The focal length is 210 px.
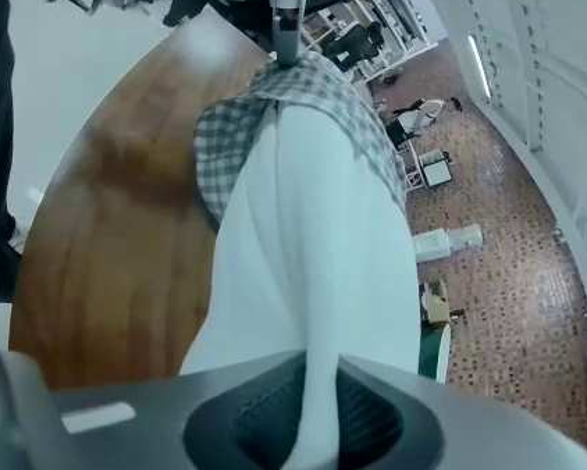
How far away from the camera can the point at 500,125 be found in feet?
8.947

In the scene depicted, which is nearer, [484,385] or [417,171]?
[484,385]

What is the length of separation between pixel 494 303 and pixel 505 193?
68.89 inches

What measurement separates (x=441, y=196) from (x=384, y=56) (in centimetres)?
272.3

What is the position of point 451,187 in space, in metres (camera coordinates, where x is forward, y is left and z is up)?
(3.038, -2.689, 0.872)

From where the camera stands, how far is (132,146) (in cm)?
27.3

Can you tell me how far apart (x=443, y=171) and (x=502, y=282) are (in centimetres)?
200.4

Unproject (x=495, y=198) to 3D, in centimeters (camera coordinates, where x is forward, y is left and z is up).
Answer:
(240.6, -308.2, 62.4)

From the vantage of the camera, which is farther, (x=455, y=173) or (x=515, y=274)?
(x=455, y=173)

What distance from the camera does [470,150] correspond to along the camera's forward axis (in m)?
3.011

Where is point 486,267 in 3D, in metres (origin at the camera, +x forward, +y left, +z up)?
(2.158, -2.577, -0.418)

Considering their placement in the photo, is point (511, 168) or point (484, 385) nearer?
point (484, 385)

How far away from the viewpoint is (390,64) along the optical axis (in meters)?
2.969

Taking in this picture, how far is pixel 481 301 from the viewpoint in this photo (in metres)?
2.030

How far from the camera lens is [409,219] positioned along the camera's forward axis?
337.3cm

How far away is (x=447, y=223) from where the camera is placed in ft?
9.335

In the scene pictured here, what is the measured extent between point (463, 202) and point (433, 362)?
2539 millimetres

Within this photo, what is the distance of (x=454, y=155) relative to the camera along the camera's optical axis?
3.226 meters

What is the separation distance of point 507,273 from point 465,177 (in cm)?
182.0

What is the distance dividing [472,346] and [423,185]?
276.6cm

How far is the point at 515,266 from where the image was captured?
6.152ft
